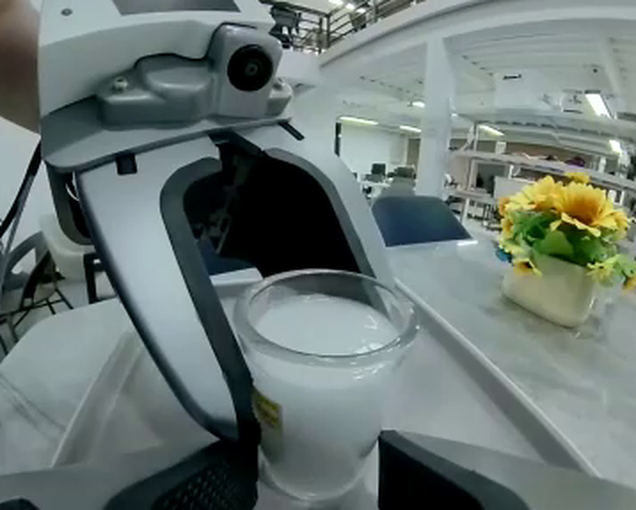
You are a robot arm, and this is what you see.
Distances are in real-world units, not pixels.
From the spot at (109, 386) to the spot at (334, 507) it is 15.8 centimeters.
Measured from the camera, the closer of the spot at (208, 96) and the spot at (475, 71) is the spot at (208, 96).
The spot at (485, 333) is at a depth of 25.1 centimeters.
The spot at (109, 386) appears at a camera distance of 13.6 centimeters.
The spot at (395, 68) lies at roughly 353.8 centimeters from the camera.
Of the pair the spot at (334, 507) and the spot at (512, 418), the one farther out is the spot at (512, 418).
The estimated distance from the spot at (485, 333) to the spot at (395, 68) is 442.0 centimeters.
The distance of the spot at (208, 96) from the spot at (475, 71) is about 419.1 centimeters.
